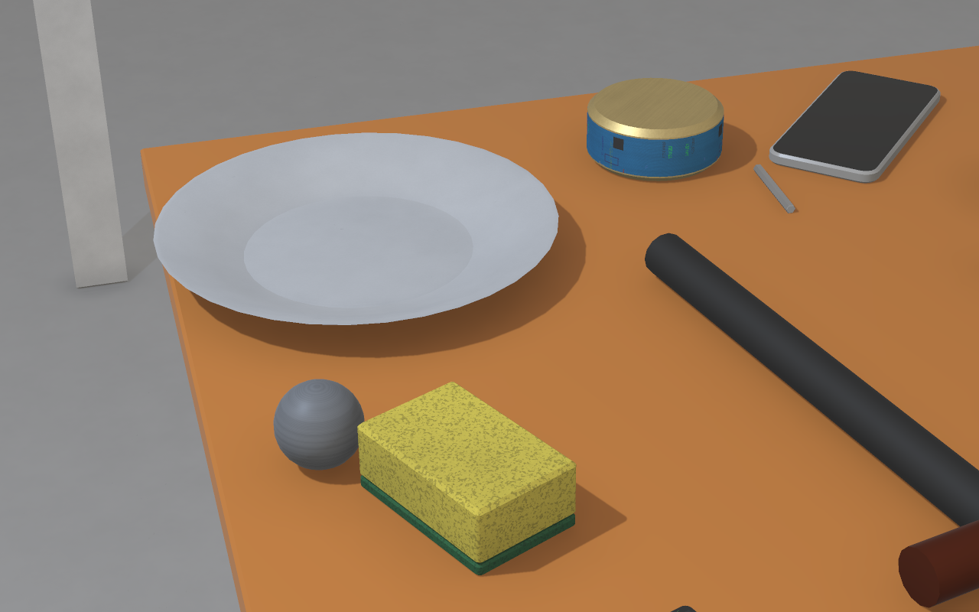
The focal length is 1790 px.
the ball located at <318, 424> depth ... 82 cm
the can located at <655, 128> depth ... 108 cm
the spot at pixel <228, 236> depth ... 103 cm
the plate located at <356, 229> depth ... 105 cm
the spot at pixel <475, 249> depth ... 102 cm
